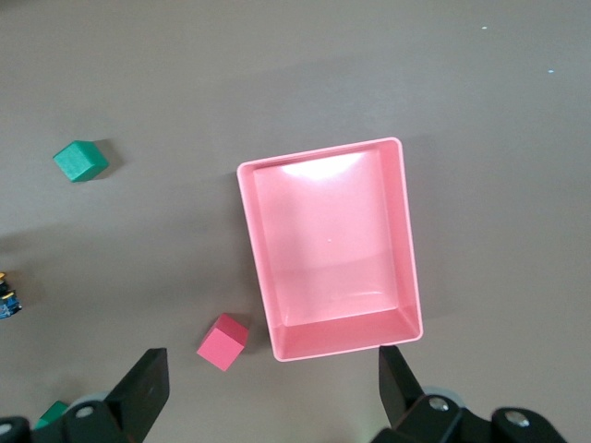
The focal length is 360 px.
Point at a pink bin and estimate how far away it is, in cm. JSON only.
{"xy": [327, 209], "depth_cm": 62.4}
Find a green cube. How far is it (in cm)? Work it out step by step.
Location: (80, 161)
Edges: (65, 173), (97, 149)
Apparent size = sqrt((97 - 65)^2 + (173 - 149)^2) = 40 px
Physical size: about 6.3 cm
Depth = focal length * physical size / apparent size = 360 * 6.3 / 40 = 56.7 cm
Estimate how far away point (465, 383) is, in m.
0.686
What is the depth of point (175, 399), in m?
0.694
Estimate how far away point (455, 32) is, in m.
0.572
